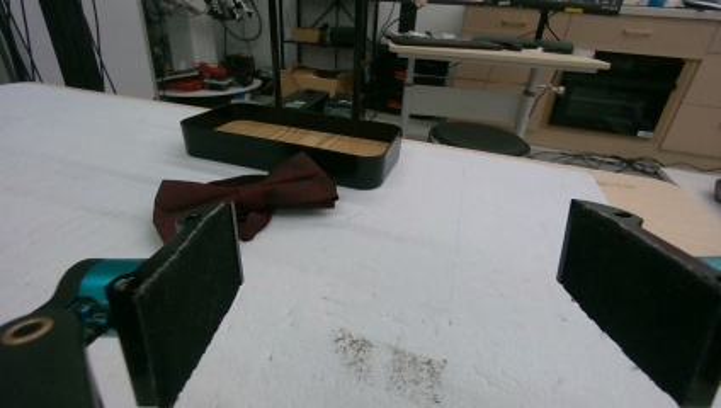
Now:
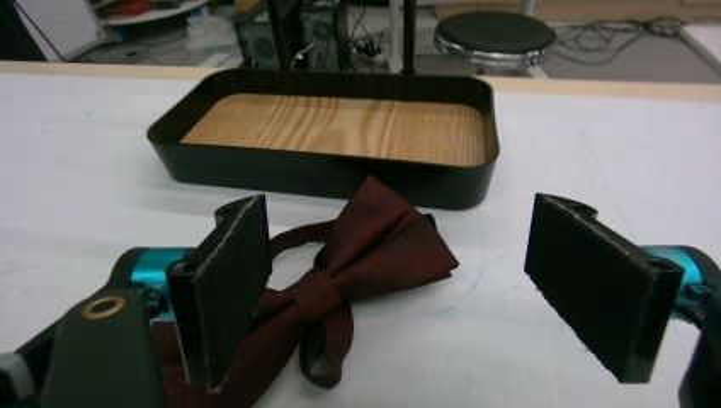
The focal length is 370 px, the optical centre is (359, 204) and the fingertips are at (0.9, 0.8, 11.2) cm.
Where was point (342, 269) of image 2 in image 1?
[269, 184]
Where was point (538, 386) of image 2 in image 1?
[362, 256]
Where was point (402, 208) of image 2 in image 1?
[316, 169]
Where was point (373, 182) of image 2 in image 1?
[303, 155]
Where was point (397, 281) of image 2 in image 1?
[298, 196]
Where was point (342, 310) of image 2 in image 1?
[265, 210]
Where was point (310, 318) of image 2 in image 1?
[244, 204]
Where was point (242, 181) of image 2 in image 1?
[230, 159]
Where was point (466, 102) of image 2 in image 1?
[386, 140]
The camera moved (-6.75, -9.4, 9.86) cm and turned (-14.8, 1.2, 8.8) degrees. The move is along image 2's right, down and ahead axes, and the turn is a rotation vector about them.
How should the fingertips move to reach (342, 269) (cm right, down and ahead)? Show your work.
In image 1: (269, 184)
Lens distortion: small
With the camera's turn undone = (269, 184) rotated by (14.8, -1.2, -8.8) degrees = (247, 100)
Parallax in y = 100 − 269 = -169 px
Pixels from centre = 100 − 204 = -104 px
Depth = (focal length × move down − pixels from centre × move ahead) / parallax = (370 × (-9.4) − (-104) × 9.86) / (-169) = (-3478 − (-1025.44)) / (-169) = -2452.56 / (-169) = 14.5 cm
Right of the camera = (x − centre x) × depth / focal length = (342 − 359) × 14.5 / 370 = -0.7 cm
Down from the camera = (y − centre y) × depth / focal length = (269 − 204) × 14.5 / 370 = 2.5 cm
Offset = (right, down, depth) − fingertips = (-0.7, 2.5, 14.5) − (0.9, 0.8, 11.2) = (-1.6, 1.7, 3.3) cm
Between the fingers? no
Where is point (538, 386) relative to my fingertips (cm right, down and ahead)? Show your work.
In image 1: (362, 256)
Lens distortion: small
With the camera's turn undone = (362, 256) rotated by (14.8, -1.2, -8.8) degrees = (355, 160)
Parallax in y = 160 − 386 = -226 px
Pixels from centre = 160 − 204 = -44 px
Depth = (focal length × move down − pixels from centre × move ahead) / parallax = (370 × (-9.4) − (-44) × 9.86) / (-226) = (-3478 − (-433.84)) / (-226) = -3044.16 / (-226) = 13.5 cm
Right of the camera = (x − centre x) × depth / focal length = (538 − 359) × 13.5 / 370 = 6.5 cm
Down from the camera = (y − centre y) × depth / focal length = (386 − 204) × 13.5 / 370 = 6.6 cm
Offset = (right, down, depth) − fingertips = (6.5, 6.6, 13.5) − (0.9, 0.8, 11.2) = (5.6, 5.8, 2.3) cm
Between the fingers? no
